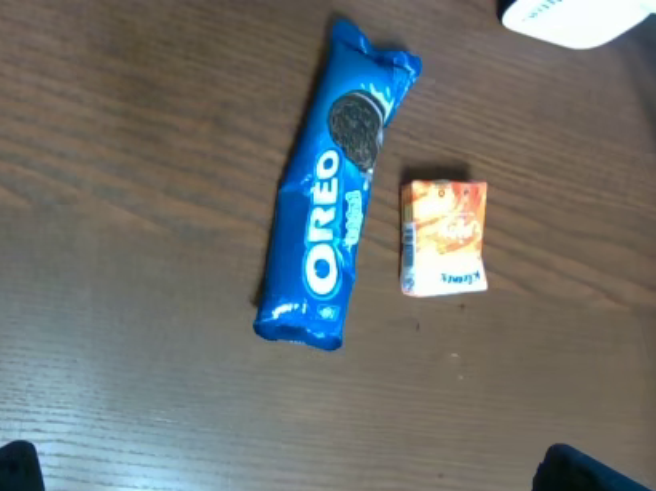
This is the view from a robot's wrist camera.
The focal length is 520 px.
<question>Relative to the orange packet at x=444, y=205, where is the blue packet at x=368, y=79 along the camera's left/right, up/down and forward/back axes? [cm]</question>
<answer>5.1 centimetres to the left, 7.2 centimetres up and 2.1 centimetres back</answer>
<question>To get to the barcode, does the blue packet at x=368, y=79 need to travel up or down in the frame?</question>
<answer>Down</answer>
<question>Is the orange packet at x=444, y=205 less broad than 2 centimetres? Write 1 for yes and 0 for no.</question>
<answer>0</answer>
